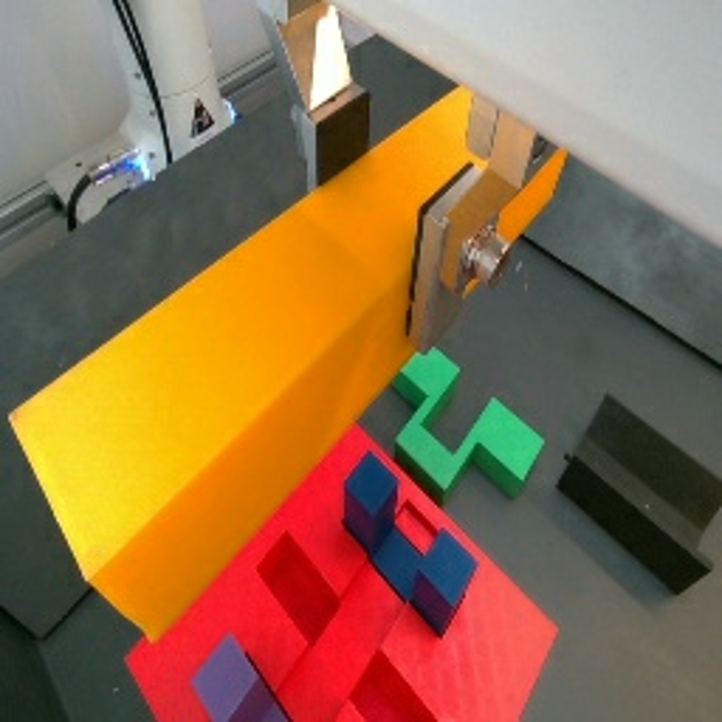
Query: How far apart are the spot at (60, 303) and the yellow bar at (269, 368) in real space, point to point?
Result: about 35.2 centimeters
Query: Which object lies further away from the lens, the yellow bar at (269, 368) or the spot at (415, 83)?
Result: the spot at (415, 83)
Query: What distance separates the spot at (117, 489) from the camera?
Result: about 9.5 centimeters
